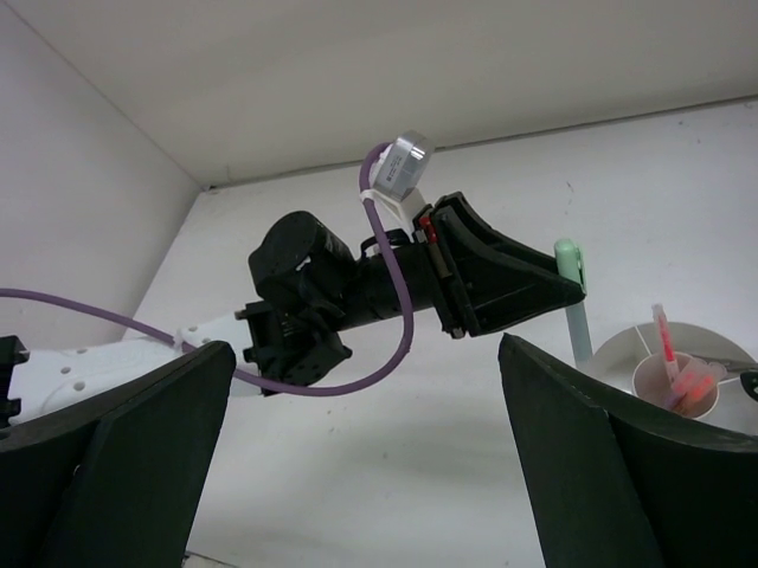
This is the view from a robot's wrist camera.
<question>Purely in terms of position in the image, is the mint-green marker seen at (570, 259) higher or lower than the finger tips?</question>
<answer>Higher</answer>
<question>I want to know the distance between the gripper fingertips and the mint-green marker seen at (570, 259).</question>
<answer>Around 229 mm</answer>
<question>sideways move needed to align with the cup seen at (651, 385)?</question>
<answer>Right: 243 mm</answer>
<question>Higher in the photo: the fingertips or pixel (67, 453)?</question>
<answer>The fingertips</answer>
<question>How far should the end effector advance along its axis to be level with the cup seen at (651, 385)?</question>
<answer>Around 113 mm</answer>
